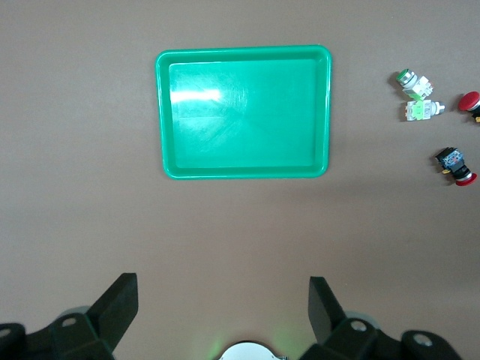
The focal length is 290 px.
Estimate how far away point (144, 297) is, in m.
0.702
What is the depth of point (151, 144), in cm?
61.5
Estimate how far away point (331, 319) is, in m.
0.114
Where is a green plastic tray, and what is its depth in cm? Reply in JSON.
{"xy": [245, 110], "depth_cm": 59.3}
